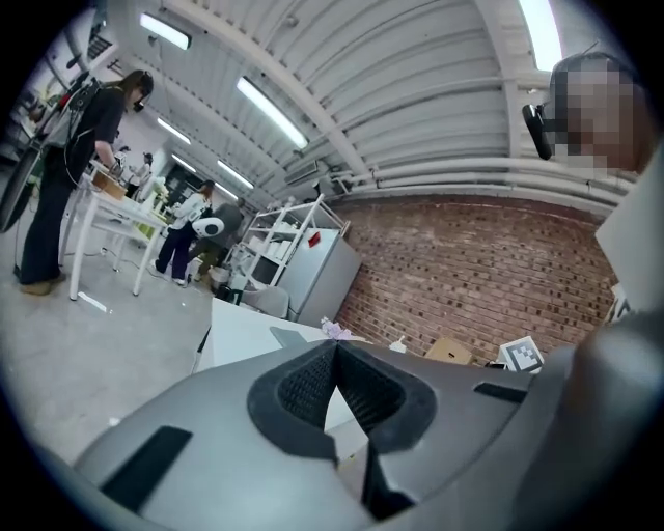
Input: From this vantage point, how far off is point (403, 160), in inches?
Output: 72.0 in
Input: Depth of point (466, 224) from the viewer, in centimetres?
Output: 129.0 cm
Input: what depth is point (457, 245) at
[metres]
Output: 1.286 m
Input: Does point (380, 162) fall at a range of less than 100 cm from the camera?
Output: Nope
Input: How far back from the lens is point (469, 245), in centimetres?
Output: 120.5 cm
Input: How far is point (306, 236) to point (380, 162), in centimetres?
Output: 159.7 cm
